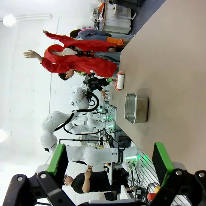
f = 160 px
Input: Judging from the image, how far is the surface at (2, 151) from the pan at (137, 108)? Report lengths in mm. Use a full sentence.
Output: The direct distance between the surface at (2, 151) and the pan at (137, 108) works out to 5273 millimetres.
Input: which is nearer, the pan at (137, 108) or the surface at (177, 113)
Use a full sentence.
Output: Between the pan at (137, 108) and the surface at (177, 113), the one more in the foreground is the surface at (177, 113).
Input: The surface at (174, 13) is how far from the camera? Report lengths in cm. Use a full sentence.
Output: The camera is separated from the surface at (174, 13) by 40.0 centimetres.
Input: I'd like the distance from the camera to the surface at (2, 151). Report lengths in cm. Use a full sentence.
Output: Along the camera's viewing axis, the surface at (2, 151) is 423.7 centimetres out.
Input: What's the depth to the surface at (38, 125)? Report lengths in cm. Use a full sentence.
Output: Seen from the camera, the surface at (38, 125) lies at a depth of 457.5 centimetres.
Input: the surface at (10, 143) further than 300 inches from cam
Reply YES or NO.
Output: NO
